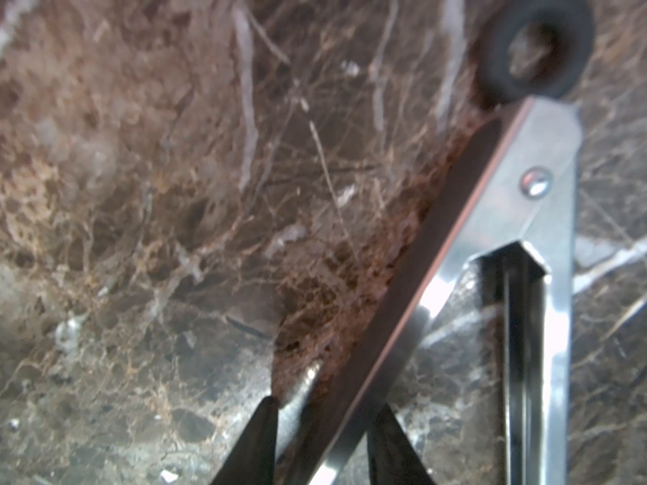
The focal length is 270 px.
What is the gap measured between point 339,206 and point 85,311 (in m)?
0.097

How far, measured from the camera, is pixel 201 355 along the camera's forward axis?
0.096 meters

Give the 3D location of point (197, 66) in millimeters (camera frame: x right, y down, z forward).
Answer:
(-34, -44, 73)

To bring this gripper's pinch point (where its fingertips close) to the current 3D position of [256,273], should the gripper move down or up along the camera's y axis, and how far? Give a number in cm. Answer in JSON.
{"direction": "up", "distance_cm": 4.3}

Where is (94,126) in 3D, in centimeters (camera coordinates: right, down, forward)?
(-6.7, -3.1, 7.9)

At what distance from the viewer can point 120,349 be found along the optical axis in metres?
0.098

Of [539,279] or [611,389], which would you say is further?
[611,389]

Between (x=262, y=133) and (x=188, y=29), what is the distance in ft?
0.098

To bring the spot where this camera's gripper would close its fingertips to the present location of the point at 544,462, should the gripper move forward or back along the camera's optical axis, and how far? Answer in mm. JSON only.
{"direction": "back", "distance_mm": 20}

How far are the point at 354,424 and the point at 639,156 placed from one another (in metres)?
0.098

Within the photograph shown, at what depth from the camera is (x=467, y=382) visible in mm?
91

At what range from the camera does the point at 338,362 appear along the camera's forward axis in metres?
0.093

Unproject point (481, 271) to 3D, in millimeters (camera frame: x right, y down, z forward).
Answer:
(46, 8, 81)

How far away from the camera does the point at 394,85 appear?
7.1cm

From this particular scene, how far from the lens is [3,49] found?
7.5 cm

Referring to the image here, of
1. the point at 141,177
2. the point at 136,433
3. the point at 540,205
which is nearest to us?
the point at 540,205

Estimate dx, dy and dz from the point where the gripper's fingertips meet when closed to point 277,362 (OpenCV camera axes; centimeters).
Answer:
(-1.6, -1.4, 0.1)

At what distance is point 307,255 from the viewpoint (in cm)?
8.4

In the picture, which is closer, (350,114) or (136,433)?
(350,114)

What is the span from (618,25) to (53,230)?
0.164m

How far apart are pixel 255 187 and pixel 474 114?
62mm

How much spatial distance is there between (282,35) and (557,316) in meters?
0.093

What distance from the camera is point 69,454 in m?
0.114

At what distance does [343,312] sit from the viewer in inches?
3.45

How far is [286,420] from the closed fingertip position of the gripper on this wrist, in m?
0.018

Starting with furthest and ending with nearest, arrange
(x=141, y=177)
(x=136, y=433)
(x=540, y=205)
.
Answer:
(x=136, y=433), (x=141, y=177), (x=540, y=205)
